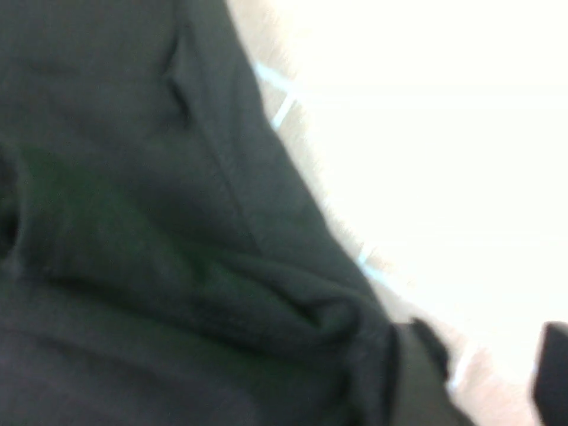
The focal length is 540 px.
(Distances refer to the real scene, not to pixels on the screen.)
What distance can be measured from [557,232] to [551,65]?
2.14 inches

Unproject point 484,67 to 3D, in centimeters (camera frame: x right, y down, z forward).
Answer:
(6.4, -4.7, 17.3)

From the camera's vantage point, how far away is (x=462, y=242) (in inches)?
6.68

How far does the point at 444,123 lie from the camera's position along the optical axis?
0.171m

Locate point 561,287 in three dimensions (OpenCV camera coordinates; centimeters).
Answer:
(8.9, 2.4, 17.2)

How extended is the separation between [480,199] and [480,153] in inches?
0.58

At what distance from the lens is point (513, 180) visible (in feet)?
0.566

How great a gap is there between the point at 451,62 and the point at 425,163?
0.033 m

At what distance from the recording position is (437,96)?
17.1 centimetres

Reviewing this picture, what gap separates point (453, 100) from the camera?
171mm

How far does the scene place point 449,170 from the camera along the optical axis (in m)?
0.170

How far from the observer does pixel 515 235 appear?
0.172 meters

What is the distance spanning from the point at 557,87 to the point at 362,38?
0.216ft

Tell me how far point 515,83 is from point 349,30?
0.056m

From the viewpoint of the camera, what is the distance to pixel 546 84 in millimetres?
175

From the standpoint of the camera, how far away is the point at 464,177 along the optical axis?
0.171 m

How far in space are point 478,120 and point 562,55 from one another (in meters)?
0.036

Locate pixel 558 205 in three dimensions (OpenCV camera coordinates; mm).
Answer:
(88, -3, 174)
